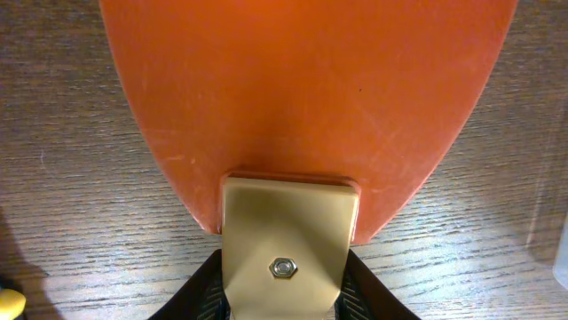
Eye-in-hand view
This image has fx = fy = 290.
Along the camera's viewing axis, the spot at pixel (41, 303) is 13 cm out.
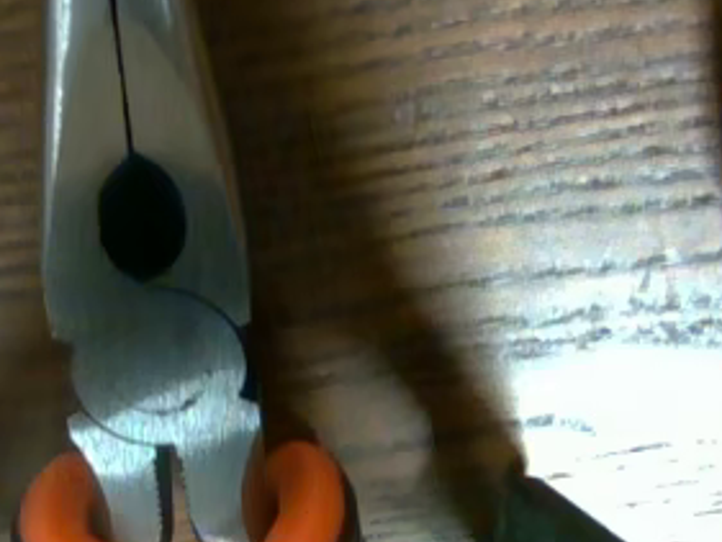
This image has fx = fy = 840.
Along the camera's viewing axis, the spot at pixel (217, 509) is 8 cm out.
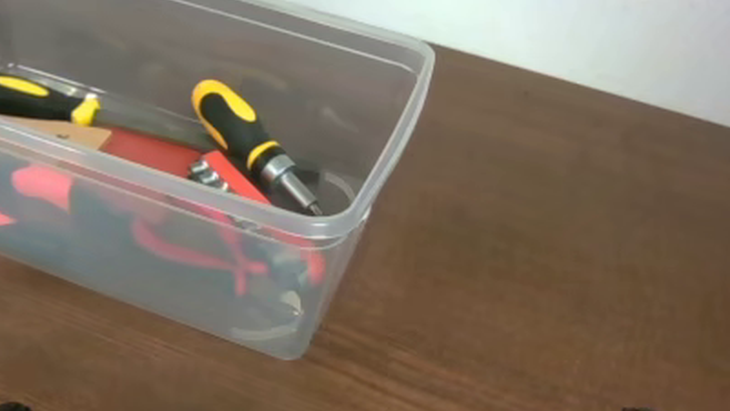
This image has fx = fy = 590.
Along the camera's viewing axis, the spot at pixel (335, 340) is 29 cm out.
